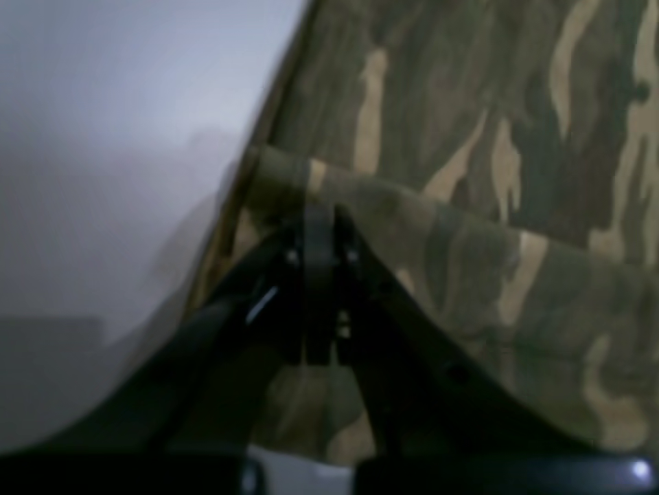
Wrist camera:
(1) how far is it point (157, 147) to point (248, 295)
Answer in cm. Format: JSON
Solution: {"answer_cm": 6.8}
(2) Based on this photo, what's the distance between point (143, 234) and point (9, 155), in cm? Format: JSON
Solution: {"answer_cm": 4.7}
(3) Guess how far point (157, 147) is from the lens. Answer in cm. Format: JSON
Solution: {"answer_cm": 11.7}
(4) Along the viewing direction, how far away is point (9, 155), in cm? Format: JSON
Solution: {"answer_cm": 10.9}
